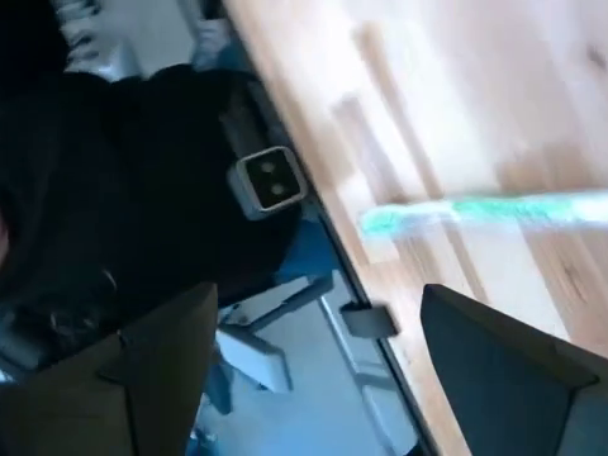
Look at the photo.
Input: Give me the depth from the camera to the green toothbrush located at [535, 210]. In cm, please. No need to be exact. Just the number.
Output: 19
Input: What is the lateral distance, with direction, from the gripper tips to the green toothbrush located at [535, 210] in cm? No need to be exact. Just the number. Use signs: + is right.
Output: +11
